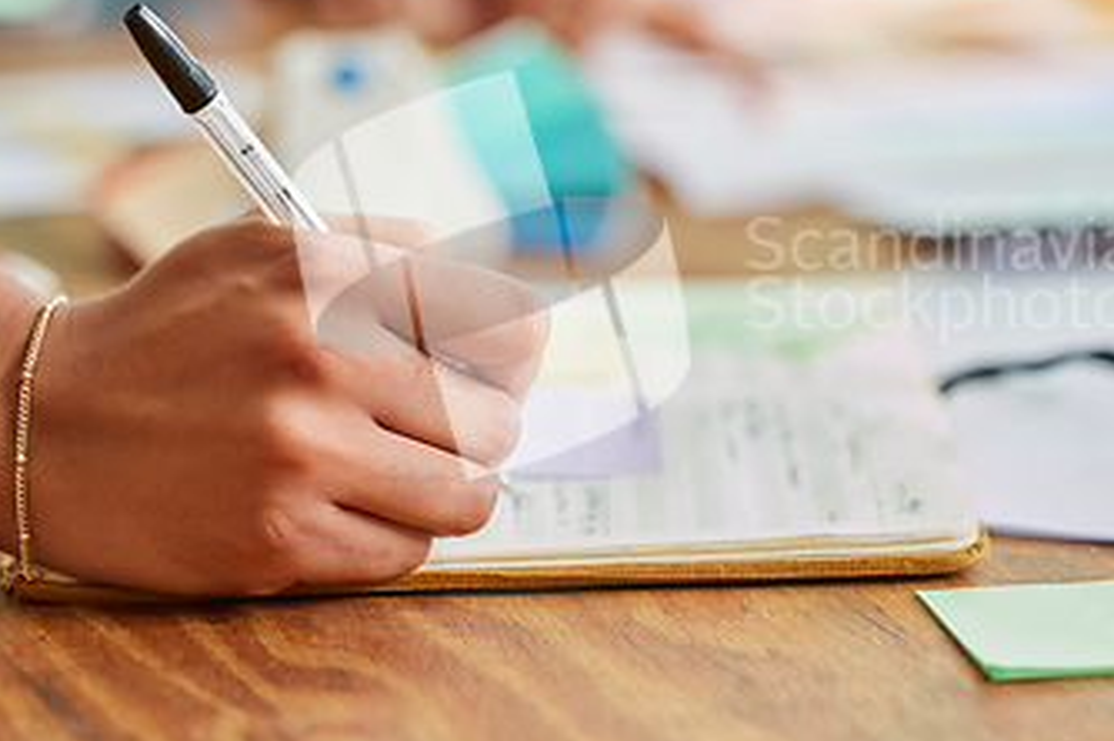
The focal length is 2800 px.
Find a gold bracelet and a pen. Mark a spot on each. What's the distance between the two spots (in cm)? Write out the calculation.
Gold bracelet: pixel (21, 452), depth ≈ 58.1 cm
Pen: pixel (221, 121), depth ≈ 58.9 cm
Gap in the image plane ≈ 8.0 cm
Depth gap = 58.9 - 58.1 = 0.8 cm
Total distance = √(gap in the image plane² + depth gap²) = √(8.0² + 0.8²) = 8.0 cm
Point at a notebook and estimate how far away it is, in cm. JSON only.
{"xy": [722, 475], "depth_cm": 63.8}
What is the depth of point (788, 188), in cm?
94.4
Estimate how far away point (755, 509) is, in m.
0.619
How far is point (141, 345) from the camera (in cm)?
57.8
